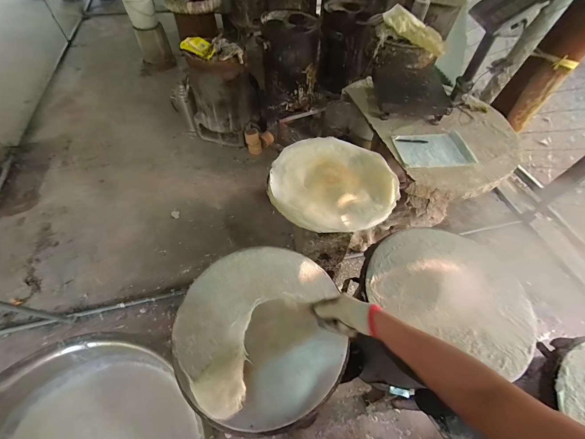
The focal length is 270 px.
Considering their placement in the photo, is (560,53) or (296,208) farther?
(560,53)

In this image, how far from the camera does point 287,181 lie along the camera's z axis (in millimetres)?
835

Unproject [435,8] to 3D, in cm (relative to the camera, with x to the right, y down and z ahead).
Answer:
(104.1, -153.5, 193.8)

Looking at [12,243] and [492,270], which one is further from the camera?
[12,243]

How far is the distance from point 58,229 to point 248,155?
134.8 cm

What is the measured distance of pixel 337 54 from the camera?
1968 millimetres

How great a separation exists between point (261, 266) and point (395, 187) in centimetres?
48.0

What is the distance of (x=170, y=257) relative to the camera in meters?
1.570

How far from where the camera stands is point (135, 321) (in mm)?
1370

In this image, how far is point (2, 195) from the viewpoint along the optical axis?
190.5 cm

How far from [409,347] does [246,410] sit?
33.8 centimetres

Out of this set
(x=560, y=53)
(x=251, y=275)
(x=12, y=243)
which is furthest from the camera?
(x=560, y=53)

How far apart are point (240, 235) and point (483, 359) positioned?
135.2 cm

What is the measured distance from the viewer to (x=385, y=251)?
73.7cm

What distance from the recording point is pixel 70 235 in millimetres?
1676

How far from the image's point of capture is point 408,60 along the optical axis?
1342 mm

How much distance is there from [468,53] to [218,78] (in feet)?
5.686

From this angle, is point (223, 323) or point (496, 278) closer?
point (223, 323)

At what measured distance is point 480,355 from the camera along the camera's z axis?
1.937ft

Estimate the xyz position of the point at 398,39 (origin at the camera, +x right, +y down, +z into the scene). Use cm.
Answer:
(58.4, -99.4, 147.5)

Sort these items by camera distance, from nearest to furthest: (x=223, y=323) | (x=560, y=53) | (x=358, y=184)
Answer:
(x=223, y=323) → (x=358, y=184) → (x=560, y=53)

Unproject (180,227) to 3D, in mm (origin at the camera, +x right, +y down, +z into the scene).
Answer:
(-722, 50, 1713)

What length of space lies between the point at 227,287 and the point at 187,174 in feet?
5.303
